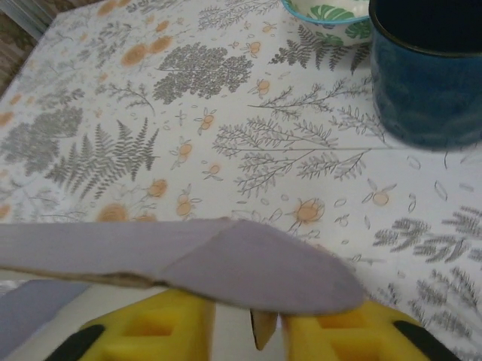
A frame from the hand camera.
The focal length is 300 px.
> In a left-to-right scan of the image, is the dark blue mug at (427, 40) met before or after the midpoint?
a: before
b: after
b
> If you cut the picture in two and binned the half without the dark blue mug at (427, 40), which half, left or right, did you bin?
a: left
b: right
a
